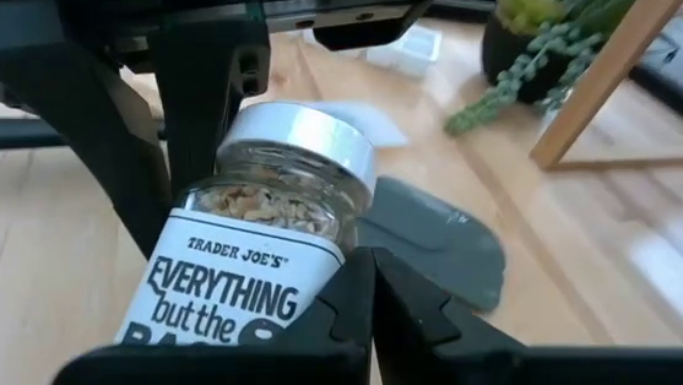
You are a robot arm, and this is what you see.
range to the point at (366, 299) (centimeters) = 7
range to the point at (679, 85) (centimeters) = 43
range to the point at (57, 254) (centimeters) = 16
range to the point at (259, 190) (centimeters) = 9
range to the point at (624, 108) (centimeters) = 39
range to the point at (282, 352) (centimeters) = 4
